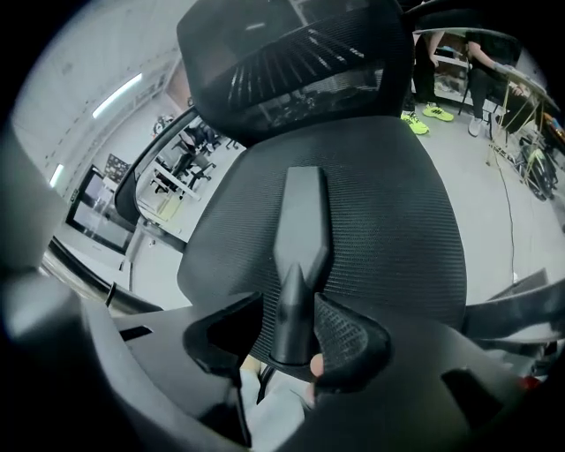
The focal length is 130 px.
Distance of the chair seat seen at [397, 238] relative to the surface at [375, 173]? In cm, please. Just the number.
9.4

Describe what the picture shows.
A fisheye view shows a gripper in front of an office chair with a long dark object on it, in a bright room with people standing in the background.

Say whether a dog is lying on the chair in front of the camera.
No, there is no dog.

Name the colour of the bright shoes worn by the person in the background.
The shoes are bright yellow-green.

